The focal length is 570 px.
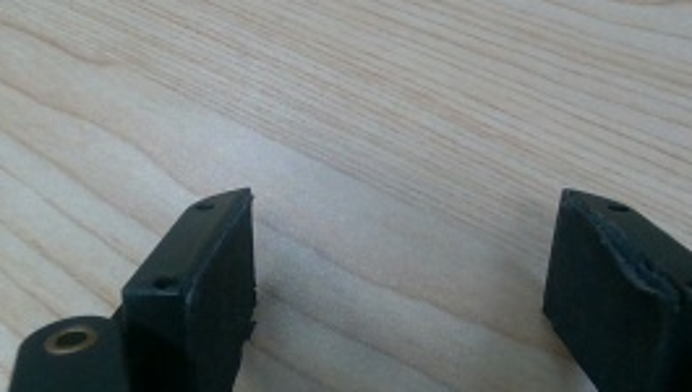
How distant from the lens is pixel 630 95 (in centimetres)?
13.4

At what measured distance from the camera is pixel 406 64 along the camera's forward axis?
5.49 inches

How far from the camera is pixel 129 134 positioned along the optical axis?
0.130 metres

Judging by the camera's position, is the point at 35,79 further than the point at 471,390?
Yes

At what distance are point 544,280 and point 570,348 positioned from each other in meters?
0.019

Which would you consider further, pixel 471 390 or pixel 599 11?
pixel 599 11

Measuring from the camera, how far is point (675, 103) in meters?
0.132

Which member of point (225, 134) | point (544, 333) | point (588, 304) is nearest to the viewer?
point (588, 304)

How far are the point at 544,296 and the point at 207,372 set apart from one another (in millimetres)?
67

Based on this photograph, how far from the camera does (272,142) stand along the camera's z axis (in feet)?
0.420

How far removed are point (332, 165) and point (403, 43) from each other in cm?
4.1

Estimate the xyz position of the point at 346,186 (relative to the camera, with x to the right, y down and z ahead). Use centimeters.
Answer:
(0.0, -0.2, 12.2)

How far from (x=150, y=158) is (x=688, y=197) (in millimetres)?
116

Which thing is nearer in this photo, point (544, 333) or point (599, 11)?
point (544, 333)

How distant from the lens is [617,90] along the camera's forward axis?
0.134 m

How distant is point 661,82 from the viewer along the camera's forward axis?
0.135m

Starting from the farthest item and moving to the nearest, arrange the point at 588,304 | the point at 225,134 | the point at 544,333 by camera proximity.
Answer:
the point at 225,134 > the point at 544,333 > the point at 588,304

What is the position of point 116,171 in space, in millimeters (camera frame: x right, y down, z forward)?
(-50, -5, 124)

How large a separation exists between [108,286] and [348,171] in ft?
0.177

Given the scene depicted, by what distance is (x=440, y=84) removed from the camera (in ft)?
0.446

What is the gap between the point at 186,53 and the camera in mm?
142

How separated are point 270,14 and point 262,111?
0.106 feet

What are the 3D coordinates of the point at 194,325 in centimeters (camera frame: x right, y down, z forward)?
(-1.8, 1.5, 6.6)
